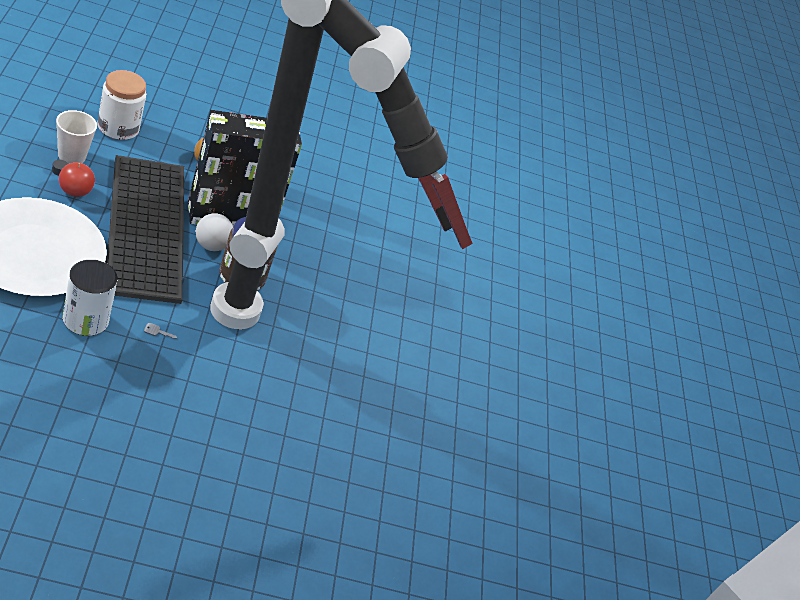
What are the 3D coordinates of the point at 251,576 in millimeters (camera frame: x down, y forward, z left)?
(399, 1616, 214)

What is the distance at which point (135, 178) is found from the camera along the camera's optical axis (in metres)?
2.097

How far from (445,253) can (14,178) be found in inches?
32.68

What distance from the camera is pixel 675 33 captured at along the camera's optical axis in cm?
327.6

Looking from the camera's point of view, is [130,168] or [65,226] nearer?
[65,226]

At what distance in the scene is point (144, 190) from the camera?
2.081 metres

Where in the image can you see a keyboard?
(147, 229)

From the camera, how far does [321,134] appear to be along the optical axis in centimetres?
240.0

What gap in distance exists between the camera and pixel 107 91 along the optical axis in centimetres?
211.7

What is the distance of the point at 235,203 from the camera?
2065mm

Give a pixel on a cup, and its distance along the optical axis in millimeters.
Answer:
[74,135], 2032 millimeters

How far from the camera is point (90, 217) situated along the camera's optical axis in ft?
6.604

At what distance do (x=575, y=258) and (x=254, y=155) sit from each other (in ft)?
2.491

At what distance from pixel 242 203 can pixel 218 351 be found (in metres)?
0.320

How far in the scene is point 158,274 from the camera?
1945mm

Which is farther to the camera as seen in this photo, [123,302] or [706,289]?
[706,289]

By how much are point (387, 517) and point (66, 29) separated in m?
1.297

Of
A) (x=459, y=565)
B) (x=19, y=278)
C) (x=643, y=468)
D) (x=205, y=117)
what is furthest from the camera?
(x=205, y=117)

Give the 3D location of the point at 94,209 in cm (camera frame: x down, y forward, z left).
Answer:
(-16.4, 203.0, 55.3)
